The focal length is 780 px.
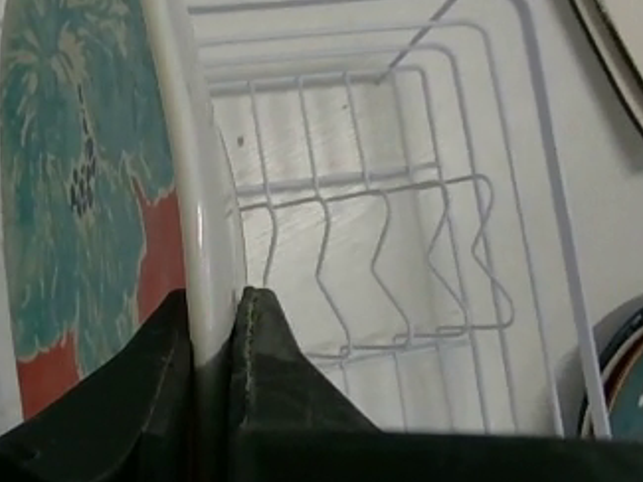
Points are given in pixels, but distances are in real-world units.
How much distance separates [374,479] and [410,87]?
472 mm

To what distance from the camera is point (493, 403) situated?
1.631ft

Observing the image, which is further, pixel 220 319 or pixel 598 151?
pixel 598 151

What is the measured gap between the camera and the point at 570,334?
0.52m

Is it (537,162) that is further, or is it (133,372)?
(537,162)

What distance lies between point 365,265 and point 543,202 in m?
0.13

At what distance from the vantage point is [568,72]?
52.7 centimetres

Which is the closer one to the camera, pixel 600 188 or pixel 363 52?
pixel 363 52

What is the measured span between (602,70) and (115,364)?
50.0 cm

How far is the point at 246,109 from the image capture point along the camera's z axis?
45.8 centimetres

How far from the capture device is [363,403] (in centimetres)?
47.1

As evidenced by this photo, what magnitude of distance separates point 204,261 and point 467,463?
8.9 centimetres

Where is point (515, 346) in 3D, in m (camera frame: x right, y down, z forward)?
(0.121, 0.067, 0.504)

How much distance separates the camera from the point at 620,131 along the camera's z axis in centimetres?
53.7

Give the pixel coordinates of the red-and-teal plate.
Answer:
[90,115]

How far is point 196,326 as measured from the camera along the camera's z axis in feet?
0.39

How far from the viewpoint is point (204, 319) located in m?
0.12

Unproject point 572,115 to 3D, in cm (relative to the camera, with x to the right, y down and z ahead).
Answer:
(16.4, -8.3, 52.6)
